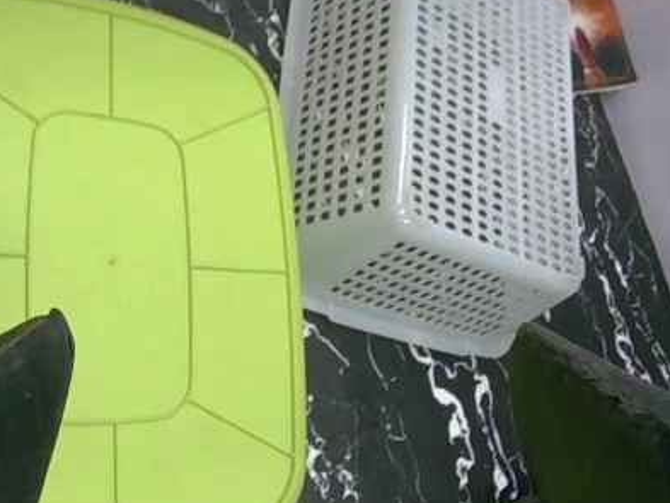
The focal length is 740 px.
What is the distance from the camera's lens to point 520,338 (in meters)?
0.142

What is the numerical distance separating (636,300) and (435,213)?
40.3 centimetres

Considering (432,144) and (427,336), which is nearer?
(432,144)

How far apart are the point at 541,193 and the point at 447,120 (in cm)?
10.3

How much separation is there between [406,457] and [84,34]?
37.6 centimetres

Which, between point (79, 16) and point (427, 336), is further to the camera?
point (427, 336)

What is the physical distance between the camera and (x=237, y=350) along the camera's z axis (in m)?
0.412

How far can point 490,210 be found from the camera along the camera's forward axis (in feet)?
1.734

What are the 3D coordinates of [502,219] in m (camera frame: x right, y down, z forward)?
(0.119, -0.024, 0.534)

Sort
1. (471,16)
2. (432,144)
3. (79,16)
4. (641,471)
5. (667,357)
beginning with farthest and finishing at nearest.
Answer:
(667,357), (471,16), (432,144), (79,16), (641,471)

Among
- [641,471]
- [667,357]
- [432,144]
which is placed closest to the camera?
[641,471]

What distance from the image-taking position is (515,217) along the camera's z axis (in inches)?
21.49

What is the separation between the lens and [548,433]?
0.125 m

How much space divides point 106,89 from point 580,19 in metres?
0.625

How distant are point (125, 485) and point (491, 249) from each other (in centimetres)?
28.9

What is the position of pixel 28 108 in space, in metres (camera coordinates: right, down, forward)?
(-0.159, -0.074, 0.371)

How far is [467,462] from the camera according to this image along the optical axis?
60.3 cm

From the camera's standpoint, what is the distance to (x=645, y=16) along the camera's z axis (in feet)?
2.795

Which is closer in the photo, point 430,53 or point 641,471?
point 641,471

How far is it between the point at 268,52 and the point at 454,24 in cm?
14.5

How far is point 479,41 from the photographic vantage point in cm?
57.1

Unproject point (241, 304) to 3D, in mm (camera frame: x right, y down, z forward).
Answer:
(-54, 30, 420)

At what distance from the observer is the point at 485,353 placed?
64.1cm
